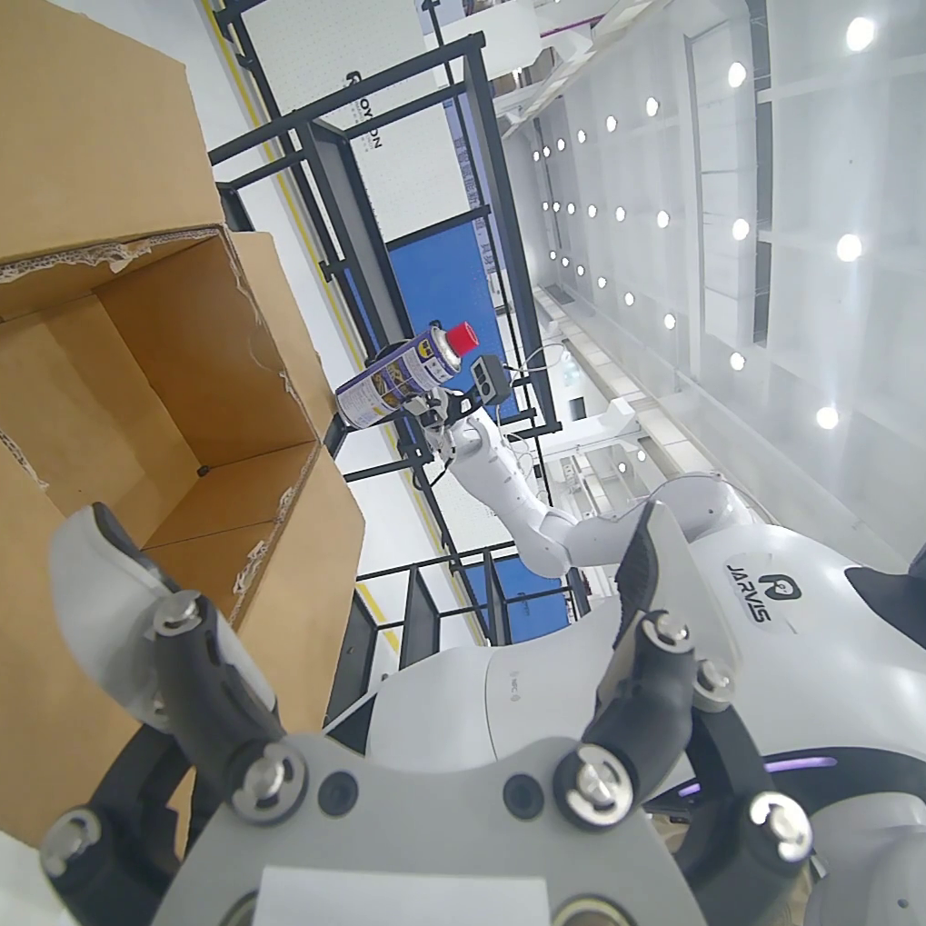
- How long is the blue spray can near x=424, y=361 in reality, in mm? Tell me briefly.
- Best guess, 199 mm.
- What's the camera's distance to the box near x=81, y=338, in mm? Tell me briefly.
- About 391 mm.
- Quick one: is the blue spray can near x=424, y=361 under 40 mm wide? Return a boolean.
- False
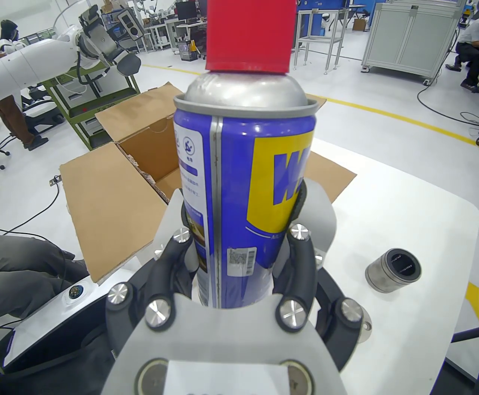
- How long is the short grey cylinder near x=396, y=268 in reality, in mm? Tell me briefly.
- Best guess, 82 mm.
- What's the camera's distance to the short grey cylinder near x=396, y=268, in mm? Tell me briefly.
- About 255 mm.
